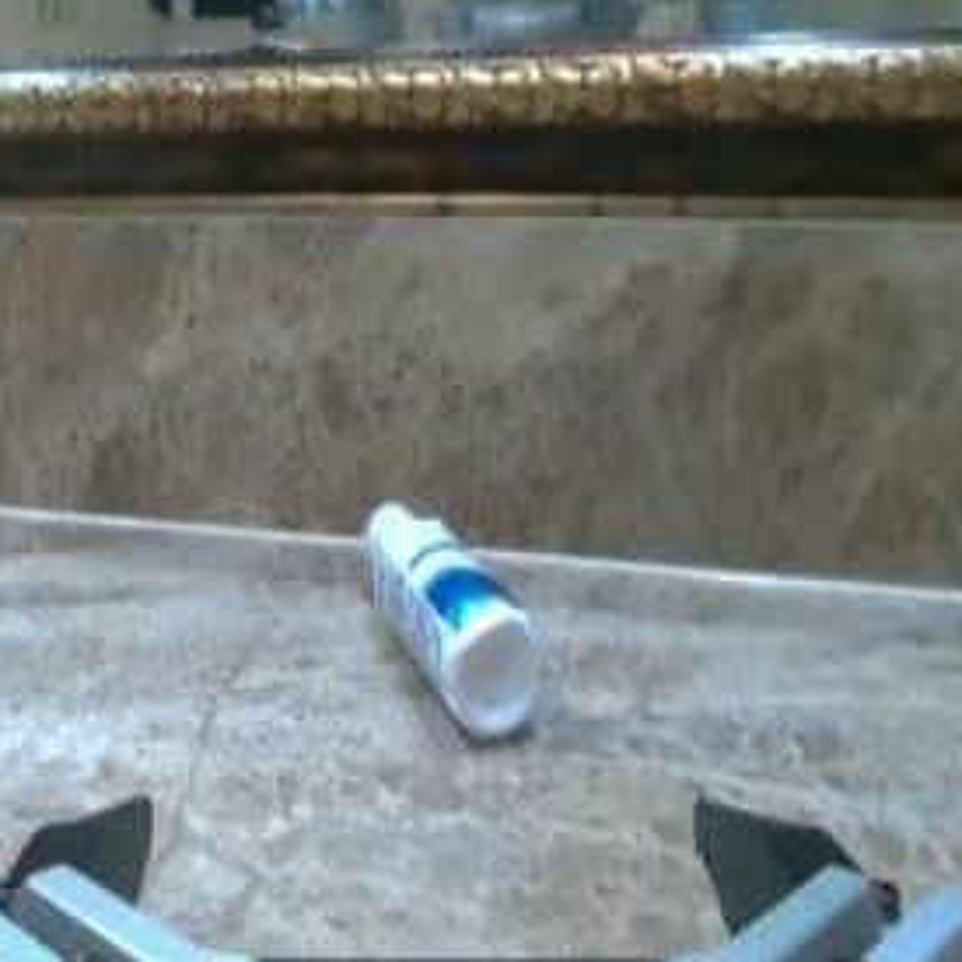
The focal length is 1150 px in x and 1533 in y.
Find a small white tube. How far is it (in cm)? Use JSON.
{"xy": [453, 617], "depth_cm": 40.4}
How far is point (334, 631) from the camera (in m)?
0.491
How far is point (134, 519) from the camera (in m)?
0.609
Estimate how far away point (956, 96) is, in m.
0.458
